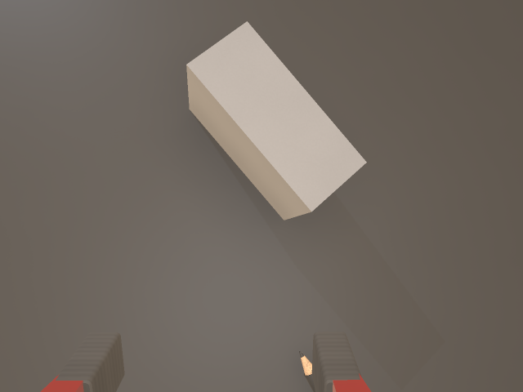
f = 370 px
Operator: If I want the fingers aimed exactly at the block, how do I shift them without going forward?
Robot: 0.7 in to the right, 2.9 in up
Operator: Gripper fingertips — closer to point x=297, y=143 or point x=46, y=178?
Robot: point x=297, y=143
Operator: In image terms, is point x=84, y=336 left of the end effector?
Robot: yep
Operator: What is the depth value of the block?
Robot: 6.5 in
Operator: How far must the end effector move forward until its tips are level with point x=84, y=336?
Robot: 2.3 in
